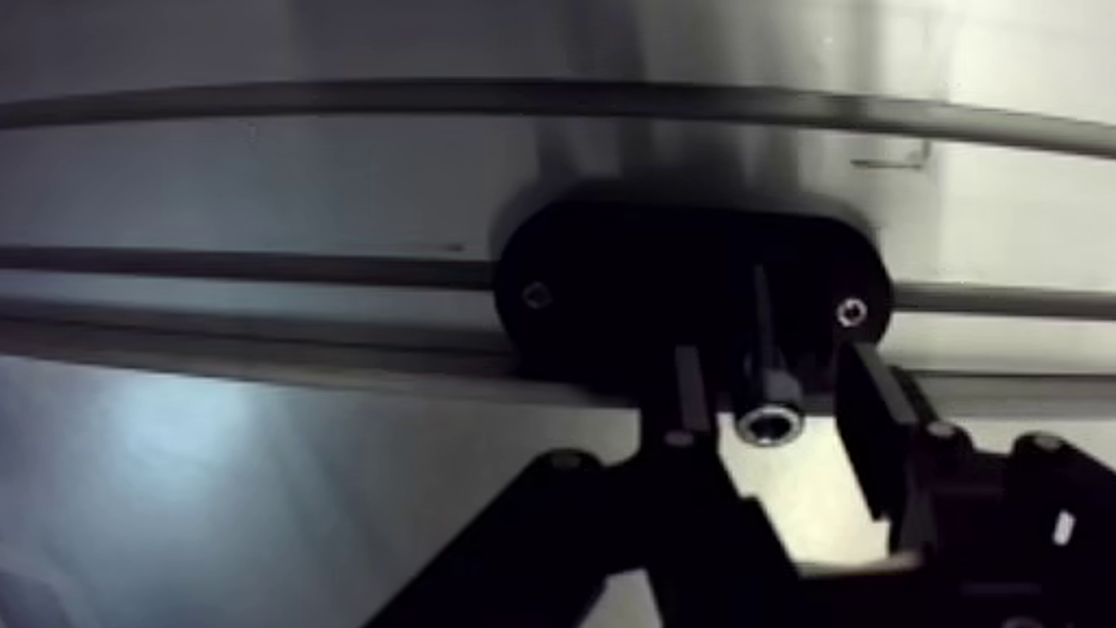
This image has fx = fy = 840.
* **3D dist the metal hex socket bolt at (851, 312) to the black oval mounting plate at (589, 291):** 6.8 centimeters.
